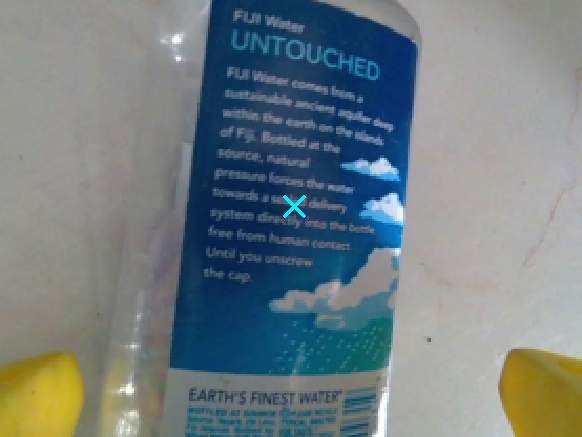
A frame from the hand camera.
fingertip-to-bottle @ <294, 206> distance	2 in
